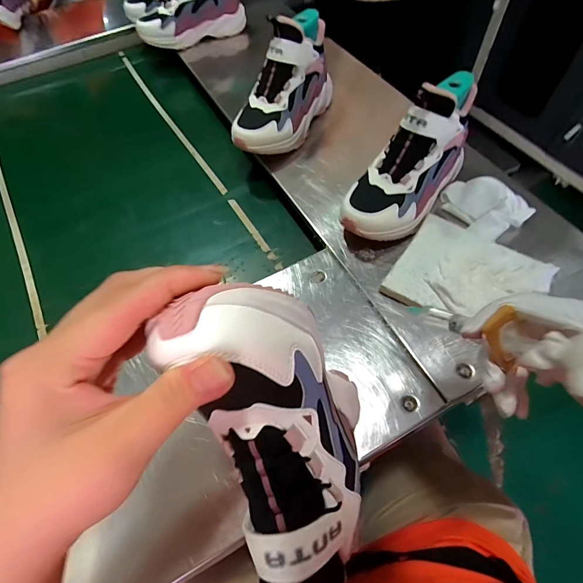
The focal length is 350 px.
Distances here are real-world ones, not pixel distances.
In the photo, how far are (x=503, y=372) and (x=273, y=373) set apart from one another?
18.3 centimetres

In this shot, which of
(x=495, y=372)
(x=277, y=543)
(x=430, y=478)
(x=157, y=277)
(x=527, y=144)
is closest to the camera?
(x=157, y=277)

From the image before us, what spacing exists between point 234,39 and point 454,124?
0.603 meters

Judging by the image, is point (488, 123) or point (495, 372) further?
point (488, 123)

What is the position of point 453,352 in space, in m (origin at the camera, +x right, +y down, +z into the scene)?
(0.178, 0.067, 0.386)

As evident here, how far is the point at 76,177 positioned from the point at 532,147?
1.752m

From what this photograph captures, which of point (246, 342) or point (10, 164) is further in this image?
point (10, 164)

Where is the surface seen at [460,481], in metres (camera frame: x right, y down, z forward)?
(0.245, 0.274, 0.508)

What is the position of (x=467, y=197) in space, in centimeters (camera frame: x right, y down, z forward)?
(23.2, -12.4, 46.3)

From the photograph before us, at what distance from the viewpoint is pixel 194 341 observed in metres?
0.145

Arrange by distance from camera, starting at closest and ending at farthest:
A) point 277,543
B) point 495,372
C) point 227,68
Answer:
1. point 277,543
2. point 495,372
3. point 227,68

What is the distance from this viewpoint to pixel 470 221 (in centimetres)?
46.7

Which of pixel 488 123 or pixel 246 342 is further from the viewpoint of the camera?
pixel 488 123

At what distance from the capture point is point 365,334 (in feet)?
1.328

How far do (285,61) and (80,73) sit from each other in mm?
652

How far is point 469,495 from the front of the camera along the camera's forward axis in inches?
19.45

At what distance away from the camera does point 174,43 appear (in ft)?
2.411

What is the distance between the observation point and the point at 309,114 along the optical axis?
56.9cm

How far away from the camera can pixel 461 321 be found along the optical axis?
0.889ft

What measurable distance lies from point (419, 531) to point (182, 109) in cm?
87.1

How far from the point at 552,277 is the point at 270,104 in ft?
1.453

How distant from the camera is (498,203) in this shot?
0.449 m

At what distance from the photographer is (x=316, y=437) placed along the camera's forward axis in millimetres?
188
